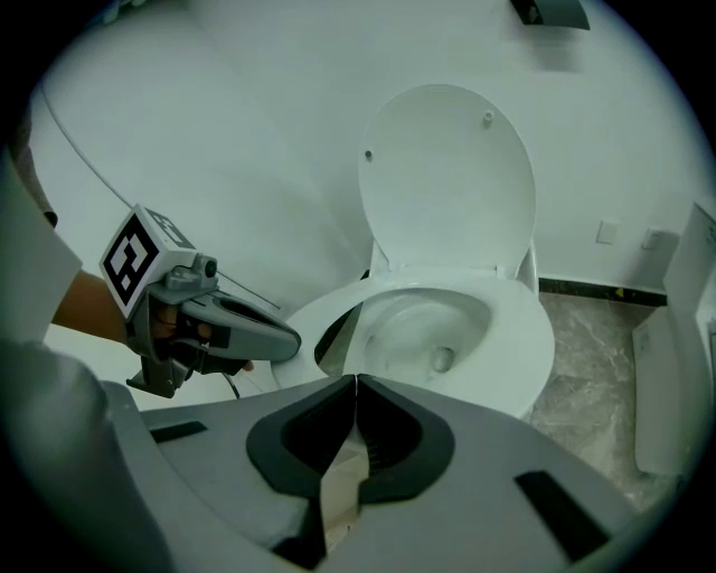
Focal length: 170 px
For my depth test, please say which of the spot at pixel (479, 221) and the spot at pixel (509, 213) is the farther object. the spot at pixel (479, 221)
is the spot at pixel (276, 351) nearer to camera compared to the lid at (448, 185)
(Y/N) Y
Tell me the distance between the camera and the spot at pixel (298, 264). 824 mm
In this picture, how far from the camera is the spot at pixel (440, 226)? 347 mm
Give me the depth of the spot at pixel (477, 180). 243 mm
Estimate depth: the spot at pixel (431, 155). 264 mm
